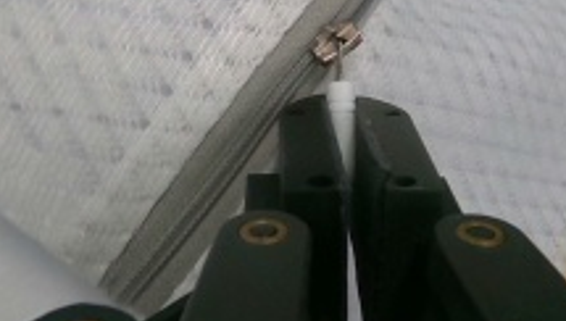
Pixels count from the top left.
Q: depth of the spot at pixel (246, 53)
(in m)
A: 0.123 m
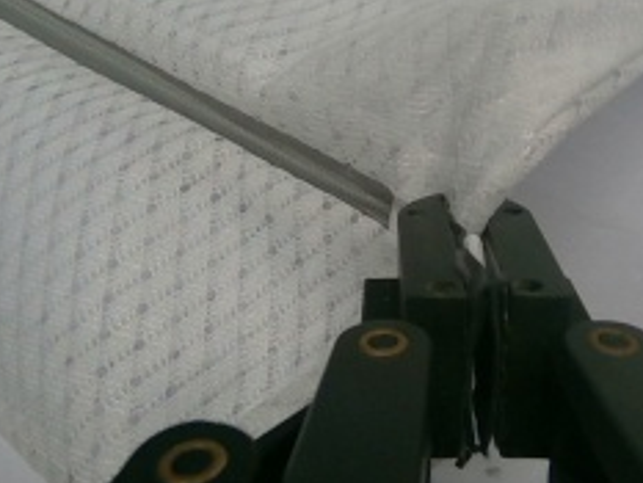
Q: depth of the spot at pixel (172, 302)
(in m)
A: 0.118 m
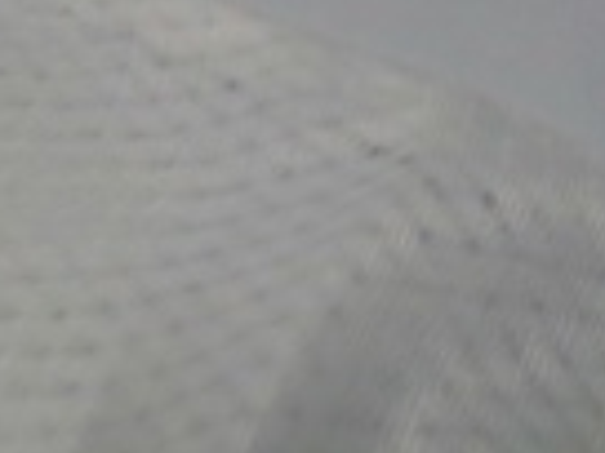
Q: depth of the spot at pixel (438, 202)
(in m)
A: 0.147 m
